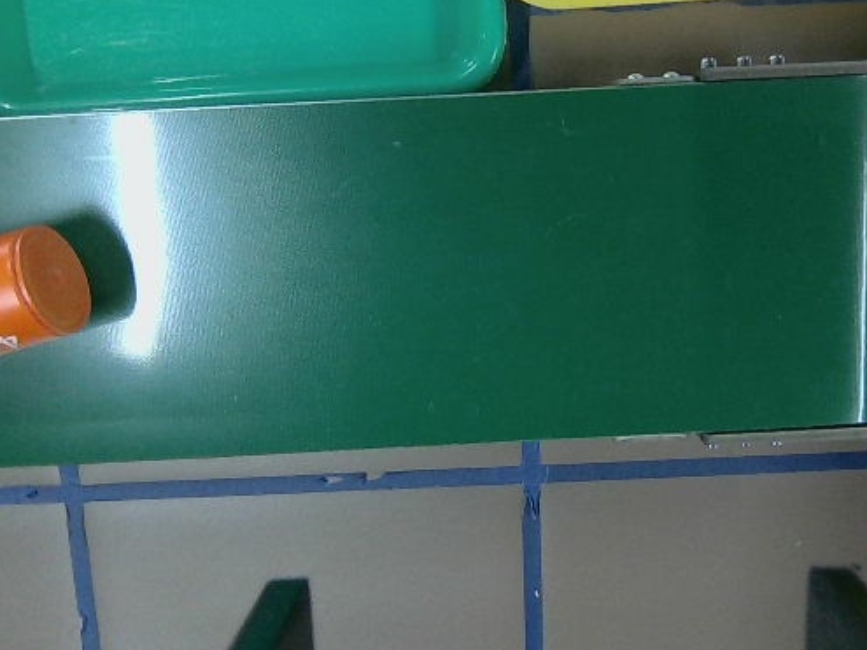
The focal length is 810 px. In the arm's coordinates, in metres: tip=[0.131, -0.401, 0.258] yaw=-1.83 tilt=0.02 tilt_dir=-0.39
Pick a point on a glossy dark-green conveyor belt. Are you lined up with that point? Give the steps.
Glossy dark-green conveyor belt: at (608, 261)
Going straight down, the gripper lands at: (522, 389)
Error right in the image ~ 0.038 m
Error up in the image ~ 0.055 m
Image right, in the arm's axes = (cos(yaw), sin(yaw)) = (cos(-1.83), sin(-1.83)) = (-0.256, -0.967)
Image up, in the arm's axes = (-sin(yaw), cos(yaw)) = (0.967, -0.256)
Move = error right * image right + error up * image up = 0.038 * (-0.256, -0.967) + 0.055 * (0.967, -0.256) = (0.043, -0.051) m
Goal = tip + move = (0.131, -0.401) + (0.043, -0.051) = (0.174, -0.452) m
Distance to move = sqrt(0.043**2 + (-0.051)**2) = 0.067 m
Lined up (within 0.02 m)? 0.067 >= 0.02, so no
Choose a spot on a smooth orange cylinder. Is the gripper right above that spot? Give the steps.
Smooth orange cylinder: at (9, 293)
Going straight down, the gripper lands at: (522, 389)
Error right in the image ~ -0.198 m
Error up in the image ~ 0.050 m
Image right, in the arm's axes = (cos(yaw), sin(yaw)) = (cos(-1.83), sin(-1.83)) = (-0.256, -0.967)
Image up, in the arm's axes = (-sin(yaw), cos(yaw)) = (0.967, -0.256)
Move = error right * image right + error up * image up = -0.198 * (-0.256, -0.967) + 0.050 * (0.967, -0.256) = (0.099, 0.179) m
Goal = tip + move = (0.131, -0.401) + (0.099, 0.179) = (0.230, -0.222) m
Distance to move = sqrt(0.099**2 + 0.179**2) = 0.205 m
Lined up (within 0.02 m)? 0.205 >= 0.02, so no
